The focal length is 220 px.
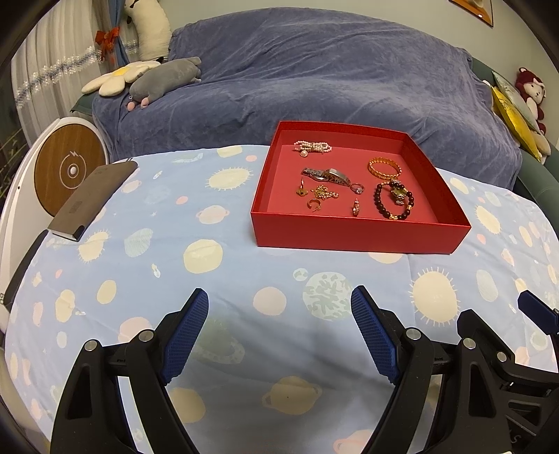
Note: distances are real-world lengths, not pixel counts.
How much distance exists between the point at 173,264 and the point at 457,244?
32.8 centimetres

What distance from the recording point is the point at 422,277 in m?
0.20

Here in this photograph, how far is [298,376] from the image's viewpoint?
0.14 meters

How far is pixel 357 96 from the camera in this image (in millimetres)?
653

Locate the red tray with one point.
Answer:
(357, 238)

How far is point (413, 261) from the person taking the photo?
210mm

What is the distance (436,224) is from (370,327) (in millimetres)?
158

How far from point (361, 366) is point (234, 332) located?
112 millimetres

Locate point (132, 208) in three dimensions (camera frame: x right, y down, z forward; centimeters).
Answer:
(-23.6, -4.2, 28.4)

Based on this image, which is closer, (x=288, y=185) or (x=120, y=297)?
(x=120, y=297)

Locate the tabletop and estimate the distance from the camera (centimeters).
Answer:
(224, 279), 20.5 centimeters

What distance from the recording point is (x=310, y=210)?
0.27m

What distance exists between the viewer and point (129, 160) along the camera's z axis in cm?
39.9

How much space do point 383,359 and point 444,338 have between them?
15.9cm

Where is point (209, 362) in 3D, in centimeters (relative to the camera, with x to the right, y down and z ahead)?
(-5.9, 10.7, 15.2)

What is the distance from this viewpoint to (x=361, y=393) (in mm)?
130

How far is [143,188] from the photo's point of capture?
31.8cm

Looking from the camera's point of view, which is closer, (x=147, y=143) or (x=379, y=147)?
(x=379, y=147)

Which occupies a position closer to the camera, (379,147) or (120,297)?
(120,297)
